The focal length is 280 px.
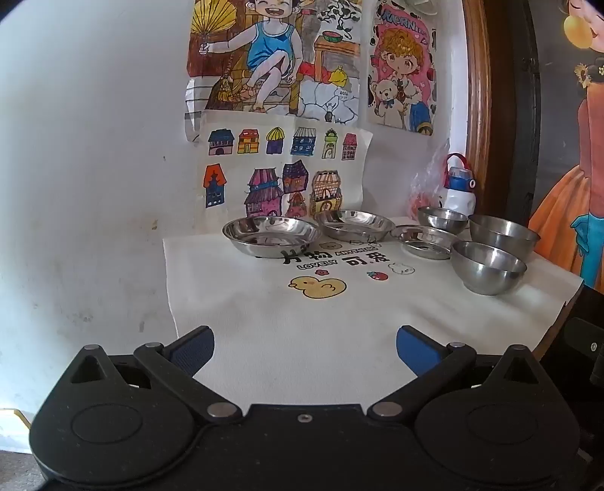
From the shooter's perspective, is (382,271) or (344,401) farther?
(382,271)

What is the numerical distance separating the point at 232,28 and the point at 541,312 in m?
0.70

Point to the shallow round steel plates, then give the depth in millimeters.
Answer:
[271,235], 491 millimeters

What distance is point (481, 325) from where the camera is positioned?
0.918 feet

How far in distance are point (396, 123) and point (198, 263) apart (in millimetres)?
578

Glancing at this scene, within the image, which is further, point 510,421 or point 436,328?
point 436,328

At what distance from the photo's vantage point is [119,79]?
0.34 m

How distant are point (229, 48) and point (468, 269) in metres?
0.55

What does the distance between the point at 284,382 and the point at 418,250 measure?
0.35 metres

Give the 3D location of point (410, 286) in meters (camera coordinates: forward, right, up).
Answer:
(0.373, 0.148, -0.036)

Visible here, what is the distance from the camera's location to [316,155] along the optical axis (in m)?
0.57

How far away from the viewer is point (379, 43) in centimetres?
52.6

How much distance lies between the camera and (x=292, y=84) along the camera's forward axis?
1.603 ft

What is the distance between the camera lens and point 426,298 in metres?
0.34

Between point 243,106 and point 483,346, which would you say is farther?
point 243,106

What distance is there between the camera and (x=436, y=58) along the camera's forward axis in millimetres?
612

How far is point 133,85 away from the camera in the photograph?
14.02 inches

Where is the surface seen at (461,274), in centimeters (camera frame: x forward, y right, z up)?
(35.5, 22.2, -2.1)
